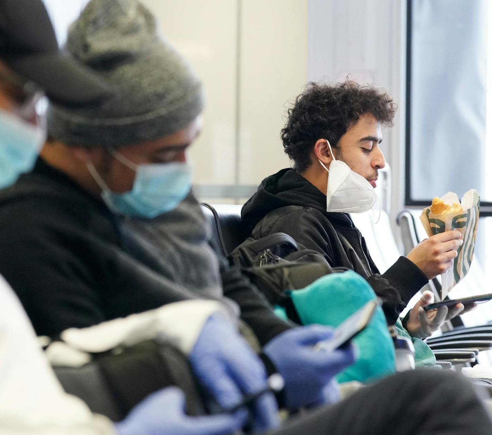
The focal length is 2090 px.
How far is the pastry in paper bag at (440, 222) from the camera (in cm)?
349.2
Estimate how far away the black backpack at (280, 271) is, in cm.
311.3
